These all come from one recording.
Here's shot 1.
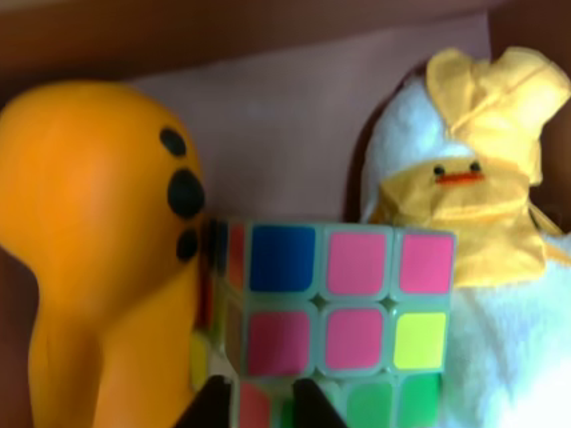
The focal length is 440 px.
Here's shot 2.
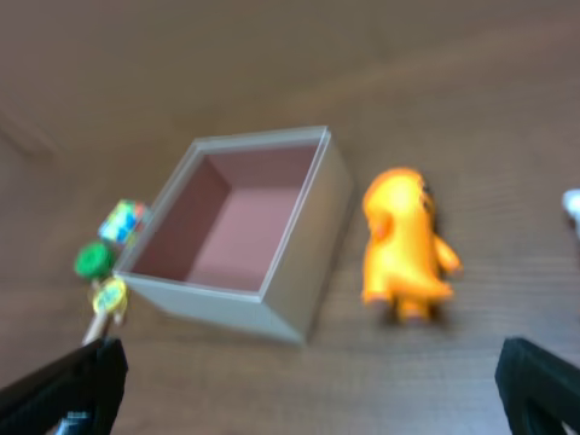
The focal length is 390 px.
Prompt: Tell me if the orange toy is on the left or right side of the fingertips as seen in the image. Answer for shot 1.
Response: Left.

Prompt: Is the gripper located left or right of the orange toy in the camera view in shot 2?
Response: Left.

